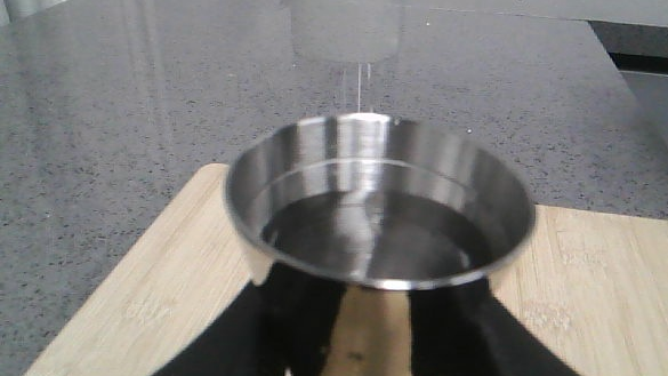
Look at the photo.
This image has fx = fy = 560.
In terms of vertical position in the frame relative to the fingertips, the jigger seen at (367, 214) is further up.
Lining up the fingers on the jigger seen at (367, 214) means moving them 0.1 cm right and 1.7 cm up.
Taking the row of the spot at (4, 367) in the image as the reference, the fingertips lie above it.
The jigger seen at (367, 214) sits 11.4 cm from the camera.
